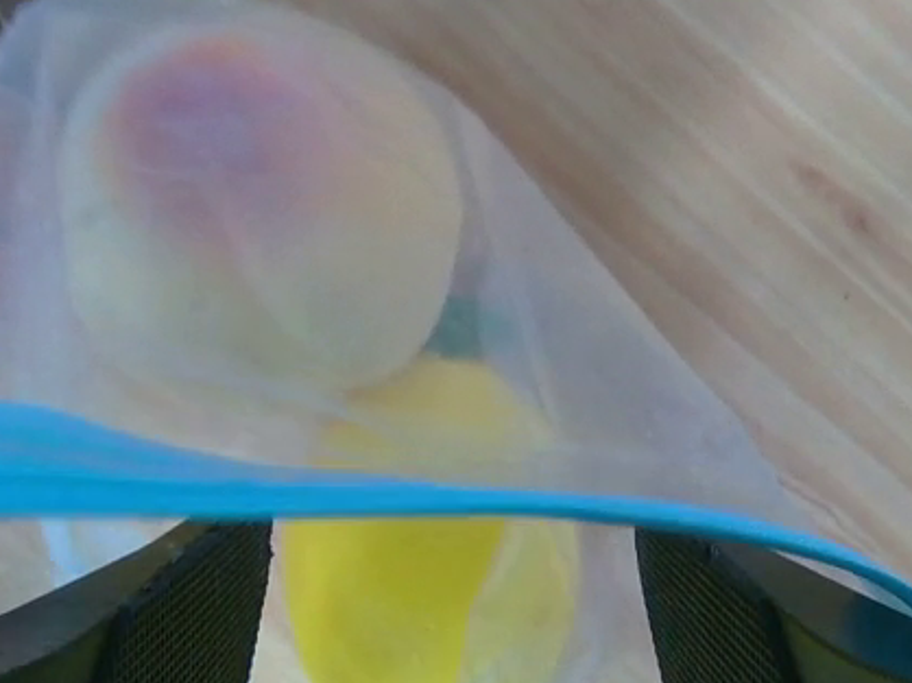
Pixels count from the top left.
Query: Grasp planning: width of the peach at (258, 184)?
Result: Something like 9.9 cm.
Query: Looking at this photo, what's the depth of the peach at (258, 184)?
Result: That's 20.9 cm.
